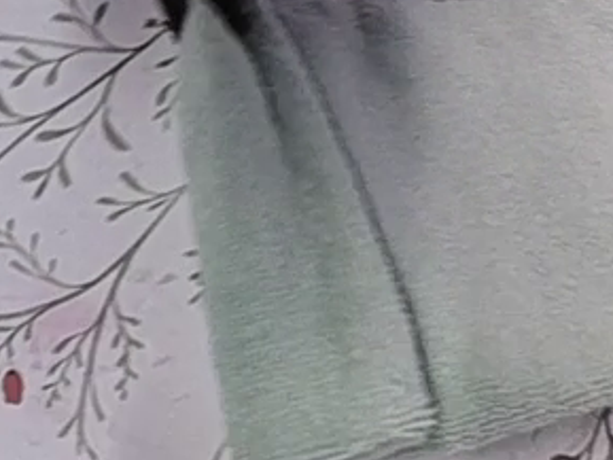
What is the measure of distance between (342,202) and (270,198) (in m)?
0.020

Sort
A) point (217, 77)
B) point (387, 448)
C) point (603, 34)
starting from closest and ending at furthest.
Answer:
1. point (387, 448)
2. point (217, 77)
3. point (603, 34)

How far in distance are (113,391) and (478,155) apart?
4.46 inches

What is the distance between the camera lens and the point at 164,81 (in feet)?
0.633

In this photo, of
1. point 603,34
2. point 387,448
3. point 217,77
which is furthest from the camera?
point 603,34

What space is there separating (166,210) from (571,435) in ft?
0.418

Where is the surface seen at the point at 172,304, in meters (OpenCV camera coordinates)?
(-0.032, 0.018, 0.175)

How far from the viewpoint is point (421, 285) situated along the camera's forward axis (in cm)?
17.9

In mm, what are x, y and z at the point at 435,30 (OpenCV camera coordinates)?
(40, -59, 211)

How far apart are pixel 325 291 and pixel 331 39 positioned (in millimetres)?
77

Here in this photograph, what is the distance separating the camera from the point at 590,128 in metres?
0.203

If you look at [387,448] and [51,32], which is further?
[51,32]

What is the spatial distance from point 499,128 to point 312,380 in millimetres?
92

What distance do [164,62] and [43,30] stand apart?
3.6 centimetres

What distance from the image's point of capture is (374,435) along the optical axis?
0.492ft

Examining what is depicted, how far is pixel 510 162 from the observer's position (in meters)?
0.195

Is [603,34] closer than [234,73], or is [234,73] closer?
[234,73]

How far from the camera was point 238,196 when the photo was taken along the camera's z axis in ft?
0.533

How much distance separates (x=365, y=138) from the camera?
0.627 feet

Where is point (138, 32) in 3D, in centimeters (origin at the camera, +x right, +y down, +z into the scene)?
(-4.7, -5.6, 19.6)

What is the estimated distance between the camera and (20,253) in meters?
0.169

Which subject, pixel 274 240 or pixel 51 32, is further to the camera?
pixel 51 32

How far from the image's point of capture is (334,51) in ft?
0.645
